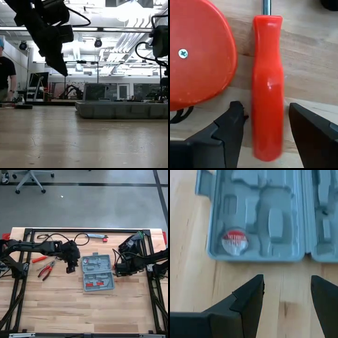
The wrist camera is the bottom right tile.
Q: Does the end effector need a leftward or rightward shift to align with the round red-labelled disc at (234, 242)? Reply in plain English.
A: In this image, the round red-labelled disc at (234, 242) sits on the gripper's left.
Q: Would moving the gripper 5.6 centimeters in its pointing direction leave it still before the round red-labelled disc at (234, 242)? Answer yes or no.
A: Yes
